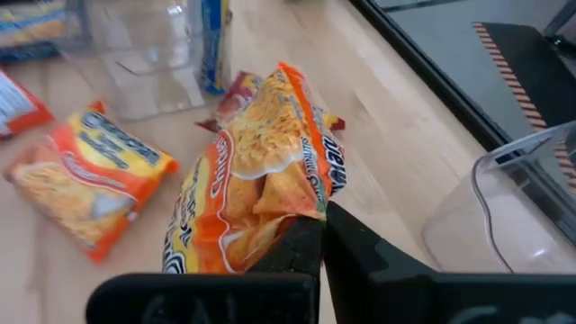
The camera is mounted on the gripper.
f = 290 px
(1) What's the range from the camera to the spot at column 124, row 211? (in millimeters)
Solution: 259 millimeters or so.
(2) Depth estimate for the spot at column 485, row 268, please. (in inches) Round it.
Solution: It's 11 inches away.
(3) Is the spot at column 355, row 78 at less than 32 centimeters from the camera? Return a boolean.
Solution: False
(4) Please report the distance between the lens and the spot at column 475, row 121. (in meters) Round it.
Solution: Around 0.37 meters.
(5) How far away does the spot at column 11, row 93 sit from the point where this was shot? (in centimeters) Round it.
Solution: Roughly 32 centimeters from the viewpoint.
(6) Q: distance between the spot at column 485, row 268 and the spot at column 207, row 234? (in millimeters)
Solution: Roughly 289 millimeters in a straight line.
